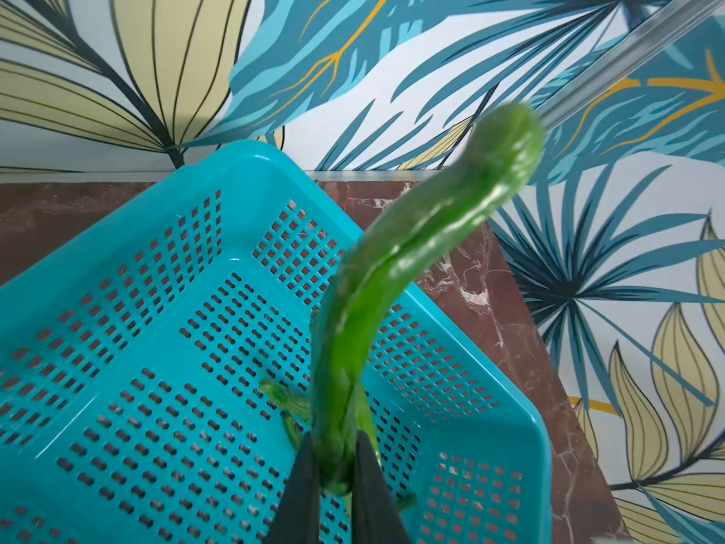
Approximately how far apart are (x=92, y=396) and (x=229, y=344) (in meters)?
0.094

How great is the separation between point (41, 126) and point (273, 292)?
0.210m

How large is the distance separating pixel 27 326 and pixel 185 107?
195mm

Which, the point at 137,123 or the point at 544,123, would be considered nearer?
the point at 137,123

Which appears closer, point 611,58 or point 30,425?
point 30,425

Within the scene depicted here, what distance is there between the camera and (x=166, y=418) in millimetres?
211

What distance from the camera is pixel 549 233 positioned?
1.889ft

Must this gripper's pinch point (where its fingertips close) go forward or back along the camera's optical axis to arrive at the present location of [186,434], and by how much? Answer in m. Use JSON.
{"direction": "forward", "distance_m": 0.120}

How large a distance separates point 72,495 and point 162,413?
2.33 inches

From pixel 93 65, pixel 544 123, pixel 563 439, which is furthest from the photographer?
pixel 544 123

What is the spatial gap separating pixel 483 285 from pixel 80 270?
0.494 metres

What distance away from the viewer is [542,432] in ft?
0.930

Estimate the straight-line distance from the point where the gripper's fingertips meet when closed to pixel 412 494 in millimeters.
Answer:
264

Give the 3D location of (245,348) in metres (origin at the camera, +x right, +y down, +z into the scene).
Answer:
(-0.103, 0.063, 0.259)

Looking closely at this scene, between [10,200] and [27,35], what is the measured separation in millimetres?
111

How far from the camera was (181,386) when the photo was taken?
0.730ft

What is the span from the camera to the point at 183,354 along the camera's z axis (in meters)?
0.229

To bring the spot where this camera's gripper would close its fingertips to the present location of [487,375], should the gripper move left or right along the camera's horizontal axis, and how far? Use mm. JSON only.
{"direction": "right", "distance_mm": 113}

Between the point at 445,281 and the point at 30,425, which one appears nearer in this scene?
the point at 30,425

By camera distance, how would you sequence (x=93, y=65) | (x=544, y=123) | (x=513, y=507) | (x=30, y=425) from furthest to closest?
(x=544, y=123) → (x=513, y=507) → (x=93, y=65) → (x=30, y=425)

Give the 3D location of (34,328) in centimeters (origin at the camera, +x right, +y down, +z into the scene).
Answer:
(-14.8, 2.4, 12.4)

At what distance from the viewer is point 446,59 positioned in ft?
1.099

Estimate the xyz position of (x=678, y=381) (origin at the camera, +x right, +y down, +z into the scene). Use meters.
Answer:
(0.451, 0.147, 0.484)

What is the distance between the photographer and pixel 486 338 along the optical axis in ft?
1.519

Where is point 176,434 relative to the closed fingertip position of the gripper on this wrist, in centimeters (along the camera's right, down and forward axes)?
(-12.9, 6.2, 11.7)

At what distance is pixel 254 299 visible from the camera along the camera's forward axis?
277 millimetres

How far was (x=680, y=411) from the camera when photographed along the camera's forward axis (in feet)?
1.602
